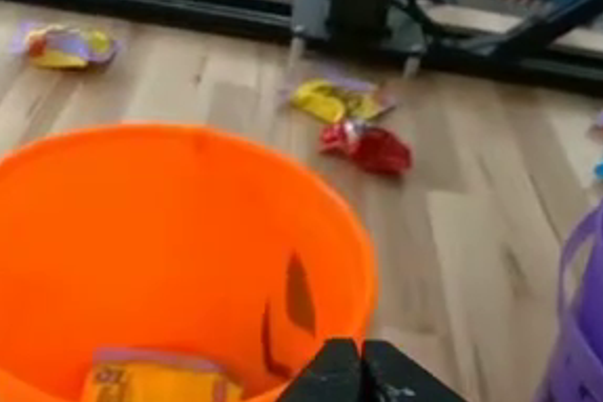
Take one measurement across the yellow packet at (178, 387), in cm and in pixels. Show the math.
Physical size ~ 6.9 cm
Edges: (87, 385), (240, 390)
Size in the image = sqrt((240 - 87)**2 + (390 - 385)**2) = 153 px
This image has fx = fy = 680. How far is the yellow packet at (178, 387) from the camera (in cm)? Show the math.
Depth = focal length * physical size / size in the image = 680 * 6.9 / 153 = 30.7 cm
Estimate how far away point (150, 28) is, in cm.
61.5
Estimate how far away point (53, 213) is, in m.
0.27
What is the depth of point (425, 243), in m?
0.44
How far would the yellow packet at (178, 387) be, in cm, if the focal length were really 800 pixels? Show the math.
Depth = focal length * physical size / size in the image = 800 * 6.9 / 153 = 36.1 cm
